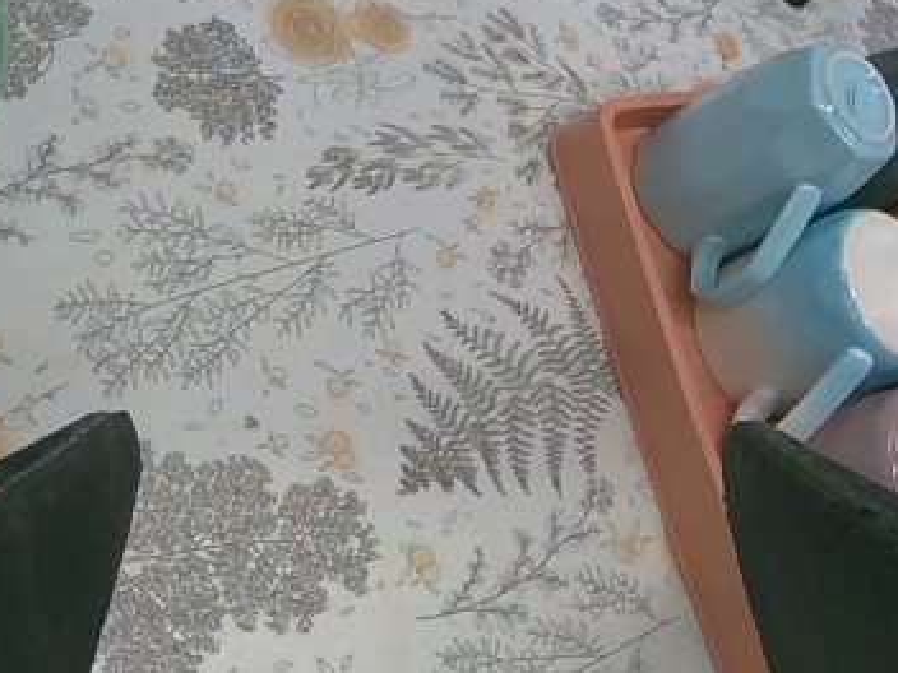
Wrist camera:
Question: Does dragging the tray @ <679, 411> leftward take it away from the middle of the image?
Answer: No.

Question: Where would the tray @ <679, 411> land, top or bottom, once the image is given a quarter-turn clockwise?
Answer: Bottom.

